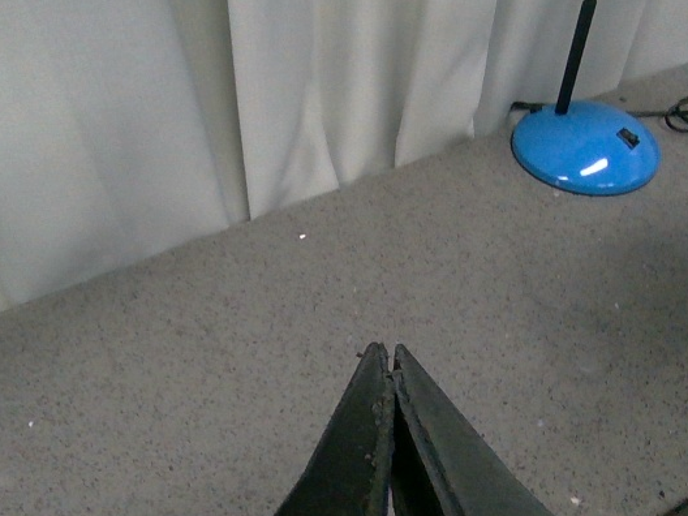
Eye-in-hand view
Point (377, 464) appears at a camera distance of 3 inches.
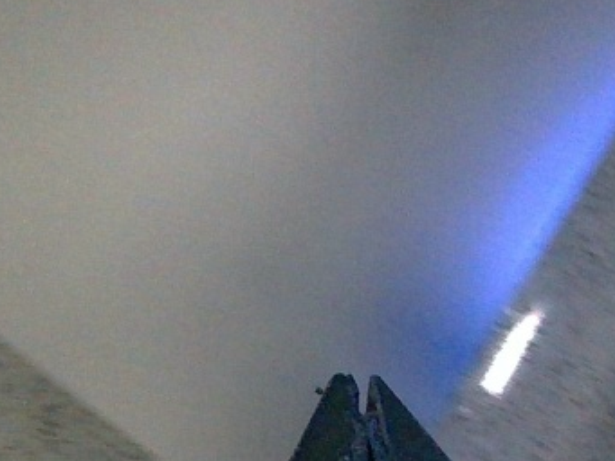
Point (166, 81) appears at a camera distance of 7 inches.
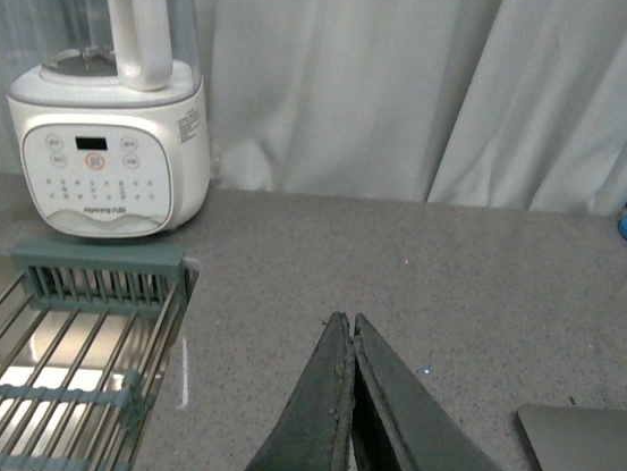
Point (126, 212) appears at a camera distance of 20 inches.
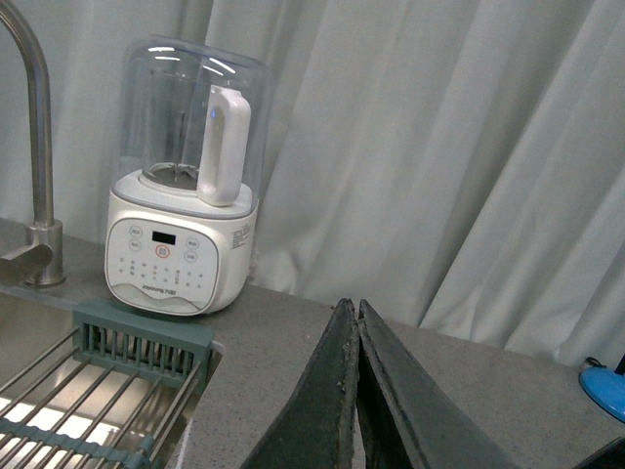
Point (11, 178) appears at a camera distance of 27 inches.
